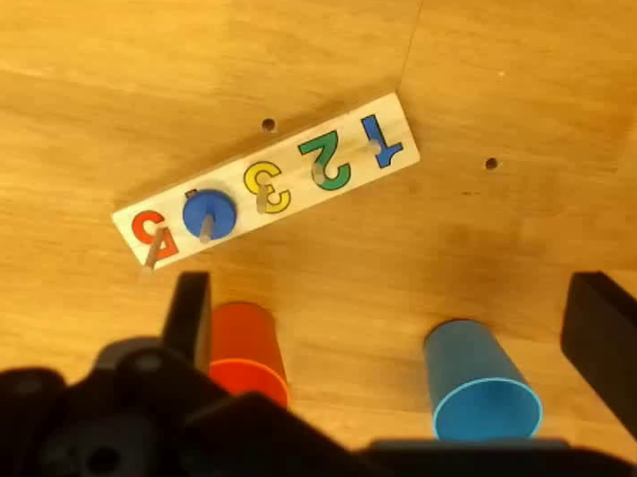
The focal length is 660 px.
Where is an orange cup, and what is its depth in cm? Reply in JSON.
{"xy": [246, 364], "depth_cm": 47.2}
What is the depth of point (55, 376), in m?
0.11
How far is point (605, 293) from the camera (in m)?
0.14
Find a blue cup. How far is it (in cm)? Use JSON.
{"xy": [486, 404], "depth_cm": 50.9}
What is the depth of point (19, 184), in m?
0.48
